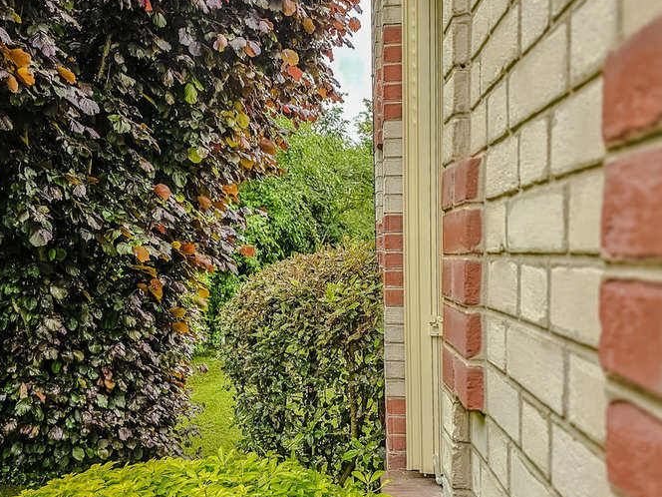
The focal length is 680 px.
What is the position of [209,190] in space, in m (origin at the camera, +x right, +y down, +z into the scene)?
(-0.98, -0.47, 5.48)

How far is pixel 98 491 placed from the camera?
3.28m

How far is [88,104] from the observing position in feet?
14.2

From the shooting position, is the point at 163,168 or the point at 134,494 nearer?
the point at 134,494

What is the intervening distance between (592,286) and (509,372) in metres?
0.46

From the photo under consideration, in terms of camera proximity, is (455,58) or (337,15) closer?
(455,58)

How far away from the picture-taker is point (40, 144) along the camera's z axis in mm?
4499

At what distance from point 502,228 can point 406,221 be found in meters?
2.25

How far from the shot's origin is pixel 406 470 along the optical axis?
362 centimetres

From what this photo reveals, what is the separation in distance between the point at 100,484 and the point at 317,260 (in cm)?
229

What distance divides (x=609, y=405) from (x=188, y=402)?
18.2 ft

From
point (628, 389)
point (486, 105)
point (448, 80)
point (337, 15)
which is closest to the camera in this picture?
point (628, 389)

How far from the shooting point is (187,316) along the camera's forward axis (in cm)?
550

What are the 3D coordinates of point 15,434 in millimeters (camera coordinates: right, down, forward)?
(-2339, 1378, 4953)

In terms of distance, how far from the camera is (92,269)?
479cm

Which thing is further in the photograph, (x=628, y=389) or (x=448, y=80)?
(x=448, y=80)

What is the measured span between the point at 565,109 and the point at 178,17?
4.34m

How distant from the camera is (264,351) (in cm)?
469

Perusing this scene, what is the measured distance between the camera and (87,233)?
4383mm

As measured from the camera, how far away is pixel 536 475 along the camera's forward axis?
3.58ft

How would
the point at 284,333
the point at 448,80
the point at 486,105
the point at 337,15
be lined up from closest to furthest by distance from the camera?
the point at 486,105 → the point at 448,80 → the point at 284,333 → the point at 337,15

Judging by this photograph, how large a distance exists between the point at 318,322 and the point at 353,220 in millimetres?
10498

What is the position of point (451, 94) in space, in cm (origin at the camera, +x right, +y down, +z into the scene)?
(29, -37, 165)
